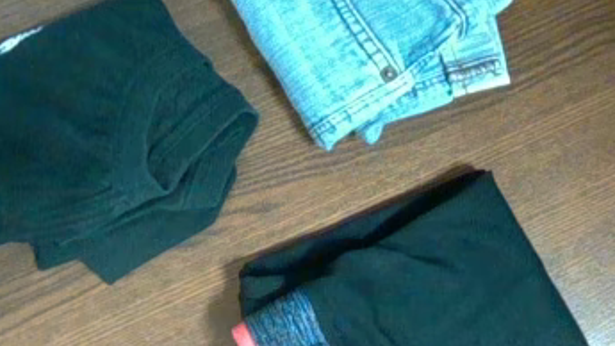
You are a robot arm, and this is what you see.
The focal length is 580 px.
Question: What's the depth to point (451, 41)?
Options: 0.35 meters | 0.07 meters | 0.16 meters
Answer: 0.35 meters

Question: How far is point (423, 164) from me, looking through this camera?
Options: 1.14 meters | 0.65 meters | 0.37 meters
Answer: 0.37 meters

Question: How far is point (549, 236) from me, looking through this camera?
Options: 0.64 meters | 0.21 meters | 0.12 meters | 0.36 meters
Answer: 0.36 meters

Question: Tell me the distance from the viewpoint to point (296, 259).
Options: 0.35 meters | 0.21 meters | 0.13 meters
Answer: 0.35 meters

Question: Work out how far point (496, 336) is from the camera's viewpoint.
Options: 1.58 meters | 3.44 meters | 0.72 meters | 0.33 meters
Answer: 0.33 meters

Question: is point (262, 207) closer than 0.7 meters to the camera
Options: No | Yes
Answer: Yes

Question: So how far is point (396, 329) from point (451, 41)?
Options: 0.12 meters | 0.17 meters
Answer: 0.17 meters

